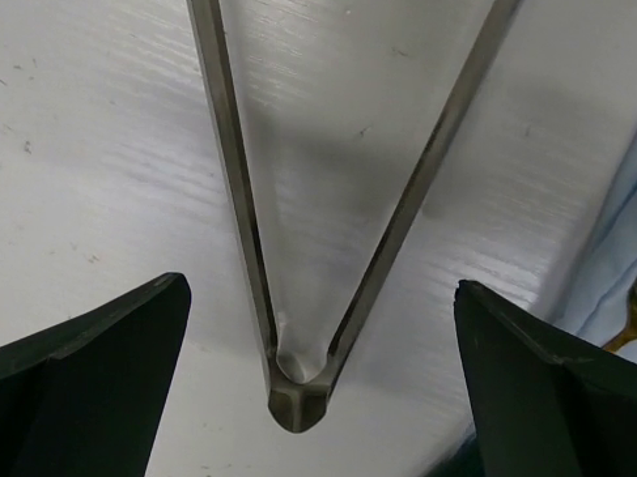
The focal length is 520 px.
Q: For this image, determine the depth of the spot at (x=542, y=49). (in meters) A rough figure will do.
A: 0.14 meters
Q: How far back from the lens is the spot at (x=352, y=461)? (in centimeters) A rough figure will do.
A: 22 centimeters
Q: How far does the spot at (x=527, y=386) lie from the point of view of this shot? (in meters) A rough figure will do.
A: 0.09 meters
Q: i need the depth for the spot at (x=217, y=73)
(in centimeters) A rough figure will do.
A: 15 centimeters
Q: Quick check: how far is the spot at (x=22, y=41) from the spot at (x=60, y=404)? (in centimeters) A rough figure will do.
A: 12 centimeters
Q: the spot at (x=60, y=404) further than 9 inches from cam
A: Nope
